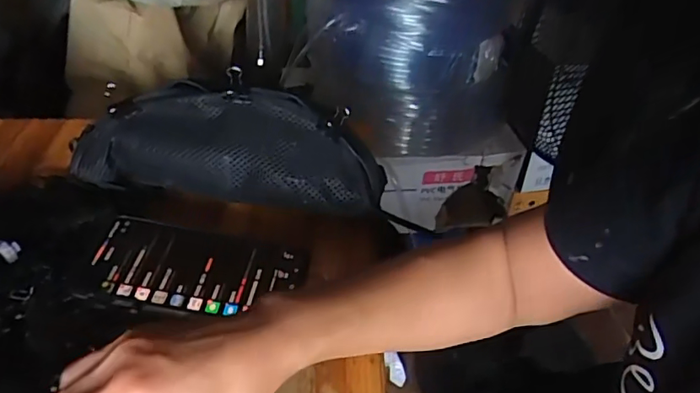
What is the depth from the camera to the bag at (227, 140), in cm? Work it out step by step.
Opposite edges: (75, 141), (386, 180)
Real size across the line of sight ≈ 27.3 cm
Apparent size = sqrt((386 - 75)^2 + (180 - 141)^2) = 313 px
Focal length ≈ 540 px
Depth = focal length * real size / apparent size = 540 * 27.3 / 313 = 47.1 cm
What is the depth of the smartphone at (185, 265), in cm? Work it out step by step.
Opposite edges: (97, 248), (296, 287)
Real size across the line of sight ≈ 15.5 cm
Apparent size = sqrt((296 - 97)^2 + (287 - 248)^2) = 203 px
Depth = focal length * real size / apparent size = 540 * 15.5 / 203 = 41.2 cm
